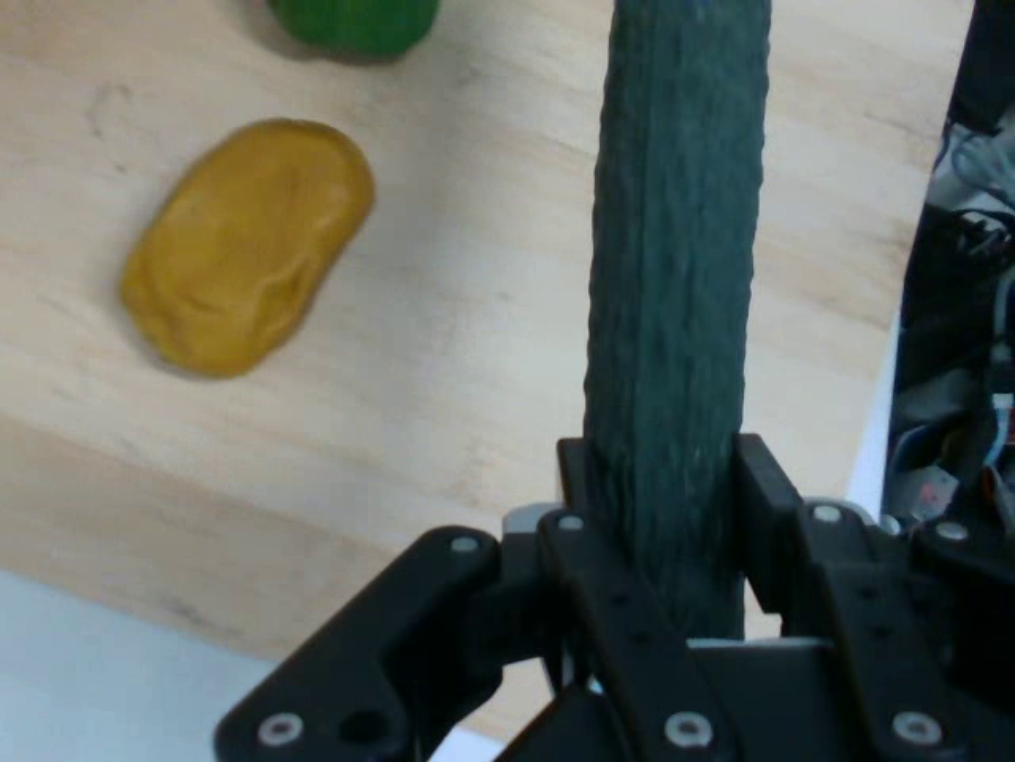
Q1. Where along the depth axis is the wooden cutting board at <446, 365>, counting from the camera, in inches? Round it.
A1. 14 inches

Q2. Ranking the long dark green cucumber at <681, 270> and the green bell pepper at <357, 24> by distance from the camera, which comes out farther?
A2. the green bell pepper

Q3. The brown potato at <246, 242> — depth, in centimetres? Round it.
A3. 30 centimetres

